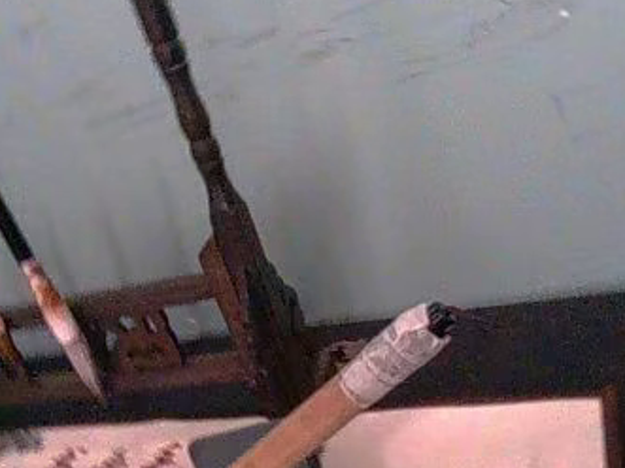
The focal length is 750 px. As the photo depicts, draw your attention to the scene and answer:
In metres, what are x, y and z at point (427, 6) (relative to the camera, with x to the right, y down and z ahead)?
(0.056, -0.110, 0.375)

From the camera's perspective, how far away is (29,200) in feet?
1.63

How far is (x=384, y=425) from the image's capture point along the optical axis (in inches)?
14.63

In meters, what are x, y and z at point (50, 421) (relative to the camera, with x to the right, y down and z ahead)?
(-0.171, 0.122, 0.470)

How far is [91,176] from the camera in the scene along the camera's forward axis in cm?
47.5

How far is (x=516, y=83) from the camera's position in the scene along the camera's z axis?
0.38 m

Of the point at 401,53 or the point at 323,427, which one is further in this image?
the point at 401,53

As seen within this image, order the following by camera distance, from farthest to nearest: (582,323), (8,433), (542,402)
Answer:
1. (8,433)
2. (582,323)
3. (542,402)

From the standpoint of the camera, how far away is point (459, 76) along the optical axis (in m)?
0.39

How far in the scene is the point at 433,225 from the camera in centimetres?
43.3

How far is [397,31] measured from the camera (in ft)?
1.26

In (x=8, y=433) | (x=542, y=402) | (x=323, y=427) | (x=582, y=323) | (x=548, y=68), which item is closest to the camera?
(x=323, y=427)

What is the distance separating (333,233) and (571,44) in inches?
6.53

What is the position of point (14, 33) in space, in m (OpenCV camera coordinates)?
(-0.173, -0.116, 0.437)

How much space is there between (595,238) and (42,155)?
0.34 metres

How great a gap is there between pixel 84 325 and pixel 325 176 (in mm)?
160

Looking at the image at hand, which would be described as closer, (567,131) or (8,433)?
(567,131)

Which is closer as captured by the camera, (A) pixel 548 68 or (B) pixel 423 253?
(A) pixel 548 68

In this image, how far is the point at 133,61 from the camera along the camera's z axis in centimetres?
42.7

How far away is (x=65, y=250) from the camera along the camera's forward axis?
51.2 centimetres

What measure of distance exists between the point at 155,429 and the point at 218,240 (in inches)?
6.31

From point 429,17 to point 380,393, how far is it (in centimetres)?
22.8
